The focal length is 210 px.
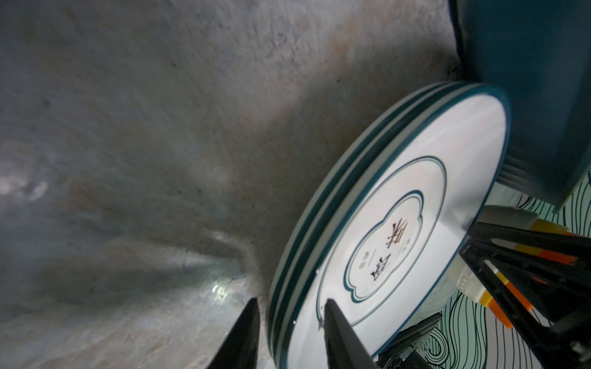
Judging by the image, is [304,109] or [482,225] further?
[482,225]

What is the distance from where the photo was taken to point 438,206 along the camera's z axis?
16.5cm

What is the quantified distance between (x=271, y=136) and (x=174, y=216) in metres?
0.046

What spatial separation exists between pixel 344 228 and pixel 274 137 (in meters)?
0.043

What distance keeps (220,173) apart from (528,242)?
0.745 feet

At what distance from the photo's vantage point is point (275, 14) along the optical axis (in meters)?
0.067

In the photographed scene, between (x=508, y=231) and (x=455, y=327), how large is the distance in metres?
0.676

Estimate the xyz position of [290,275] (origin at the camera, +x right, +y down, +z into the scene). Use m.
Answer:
(0.000, 0.030, 0.078)

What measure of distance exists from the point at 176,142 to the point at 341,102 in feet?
0.234

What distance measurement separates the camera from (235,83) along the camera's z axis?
6.9 cm

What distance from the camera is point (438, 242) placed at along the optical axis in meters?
0.191

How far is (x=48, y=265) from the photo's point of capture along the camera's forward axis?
0.061 meters

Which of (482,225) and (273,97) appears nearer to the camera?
(273,97)

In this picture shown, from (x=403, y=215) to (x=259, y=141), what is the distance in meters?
0.109

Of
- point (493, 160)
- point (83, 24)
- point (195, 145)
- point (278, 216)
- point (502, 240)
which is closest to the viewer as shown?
point (83, 24)

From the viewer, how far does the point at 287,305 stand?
0.254 feet

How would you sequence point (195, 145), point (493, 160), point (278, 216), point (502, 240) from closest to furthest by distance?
point (195, 145) < point (278, 216) < point (493, 160) < point (502, 240)

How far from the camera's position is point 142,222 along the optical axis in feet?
0.232

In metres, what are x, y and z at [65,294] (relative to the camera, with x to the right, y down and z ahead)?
(-0.073, 0.031, 0.067)

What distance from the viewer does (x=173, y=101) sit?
6.2 centimetres

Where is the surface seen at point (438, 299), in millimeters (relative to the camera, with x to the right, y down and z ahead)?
(350, 243, 492)

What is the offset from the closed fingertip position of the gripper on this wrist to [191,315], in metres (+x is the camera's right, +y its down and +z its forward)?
(-0.047, 0.005, 0.005)

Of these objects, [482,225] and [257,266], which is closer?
[257,266]

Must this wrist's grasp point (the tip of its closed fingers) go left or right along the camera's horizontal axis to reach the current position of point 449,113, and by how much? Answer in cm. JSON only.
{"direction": "right", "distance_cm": 6.6}

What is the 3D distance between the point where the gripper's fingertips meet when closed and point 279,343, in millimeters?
14

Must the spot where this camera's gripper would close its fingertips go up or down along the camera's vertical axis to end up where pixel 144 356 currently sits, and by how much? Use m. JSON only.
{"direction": "down", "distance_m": 0.020}

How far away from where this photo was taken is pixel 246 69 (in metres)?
0.069
